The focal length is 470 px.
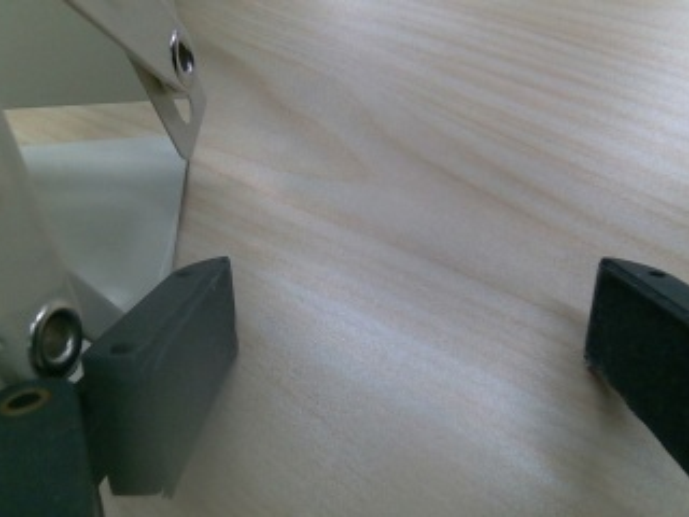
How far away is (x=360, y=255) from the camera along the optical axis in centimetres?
11.8

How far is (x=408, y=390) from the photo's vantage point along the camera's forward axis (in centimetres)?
10.1

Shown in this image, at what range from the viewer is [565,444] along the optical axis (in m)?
0.094

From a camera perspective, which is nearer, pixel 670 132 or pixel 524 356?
pixel 524 356

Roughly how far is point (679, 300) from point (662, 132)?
3.41 inches

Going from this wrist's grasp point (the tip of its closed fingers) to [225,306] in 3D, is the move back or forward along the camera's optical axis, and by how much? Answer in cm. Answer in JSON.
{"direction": "back", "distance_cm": 2.5}

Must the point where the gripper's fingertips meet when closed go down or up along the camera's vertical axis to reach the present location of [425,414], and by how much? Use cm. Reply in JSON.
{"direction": "down", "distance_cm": 2.7}

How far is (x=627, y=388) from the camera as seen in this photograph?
0.258 feet

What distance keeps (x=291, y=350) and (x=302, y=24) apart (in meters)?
0.116

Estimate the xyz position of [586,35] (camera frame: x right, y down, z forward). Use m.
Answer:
(0.082, -0.076, 0.153)

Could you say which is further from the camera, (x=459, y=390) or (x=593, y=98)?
(x=593, y=98)

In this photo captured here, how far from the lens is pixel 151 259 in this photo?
4.72 inches

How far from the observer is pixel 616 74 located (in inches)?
5.67

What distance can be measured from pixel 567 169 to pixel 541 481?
8.2 cm

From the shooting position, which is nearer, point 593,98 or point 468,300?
point 468,300

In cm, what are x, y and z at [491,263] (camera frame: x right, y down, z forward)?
(3.7, 0.1, 11.5)

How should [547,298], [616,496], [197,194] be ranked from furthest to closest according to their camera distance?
[197,194] → [547,298] → [616,496]

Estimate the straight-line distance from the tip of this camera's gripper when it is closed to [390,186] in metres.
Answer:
0.031

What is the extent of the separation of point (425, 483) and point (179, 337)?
5.8 centimetres

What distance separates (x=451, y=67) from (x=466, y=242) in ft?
0.214

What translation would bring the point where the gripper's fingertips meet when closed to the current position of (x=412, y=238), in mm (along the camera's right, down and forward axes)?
(3, -12, 8)

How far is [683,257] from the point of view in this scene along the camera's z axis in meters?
0.113

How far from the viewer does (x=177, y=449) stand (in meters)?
0.066

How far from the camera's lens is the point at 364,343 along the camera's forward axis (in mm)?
107

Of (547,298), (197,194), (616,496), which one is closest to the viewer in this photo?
(616,496)

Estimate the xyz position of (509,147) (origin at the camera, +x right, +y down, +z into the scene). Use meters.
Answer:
(0.048, -0.032, 0.132)

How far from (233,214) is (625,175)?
10.8cm
